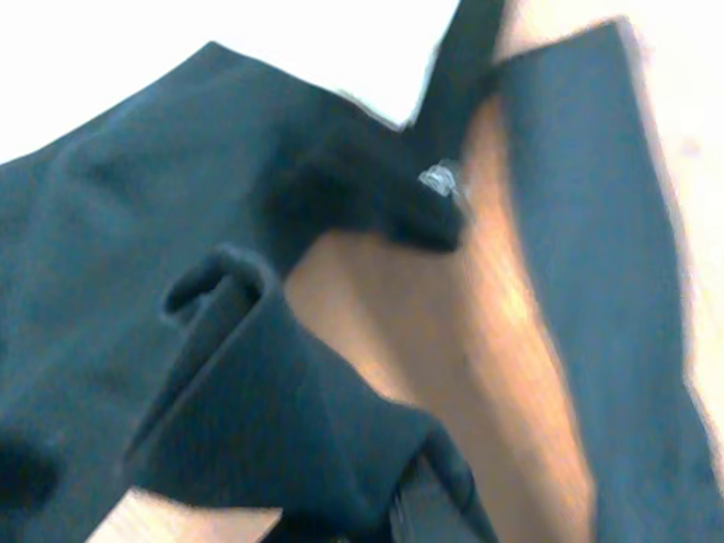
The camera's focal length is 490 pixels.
camera to point (406, 47) distance pls
Use millimetres. Answer in a sentence. From where the picture was taken, point (406, 47) is about 247 millimetres away.
From where this photo was taken, how far away is point (685, 64), in millimetres? Answer in a sentence. Seen from the camera, point (685, 64) lies at a depth of 362 millimetres.
For this image, determine the depth of point (620, 519). Use millimetres. Answer in a sentence. The camera is separated from point (620, 519) by 353 millimetres.
How far is point (32, 49) from me, looking through this camera, in millimetres? Answer in a sentence. Point (32, 49) appears at a camera distance of 192 millimetres.
Is point (133, 154) or point (540, 436) the nearer one? Answer in a sentence. Looking at point (133, 154) and point (540, 436), what sits nearer the lens is point (133, 154).
Give me the depth of point (400, 192). Use millimetres. Answer in a sentence. The camera is separated from point (400, 192) by 250 millimetres.
